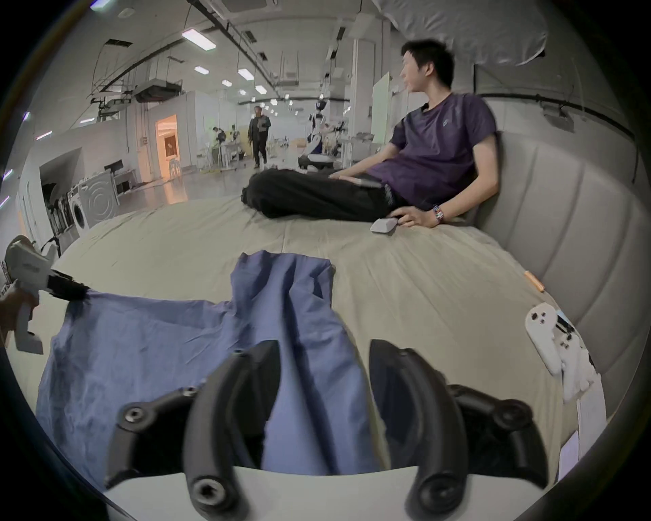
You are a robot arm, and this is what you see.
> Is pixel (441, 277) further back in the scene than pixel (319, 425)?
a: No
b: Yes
b
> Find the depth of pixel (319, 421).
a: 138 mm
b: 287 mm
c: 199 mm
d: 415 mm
a
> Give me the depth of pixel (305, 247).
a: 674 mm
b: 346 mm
b
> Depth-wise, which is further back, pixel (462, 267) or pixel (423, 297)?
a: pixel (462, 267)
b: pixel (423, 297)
a
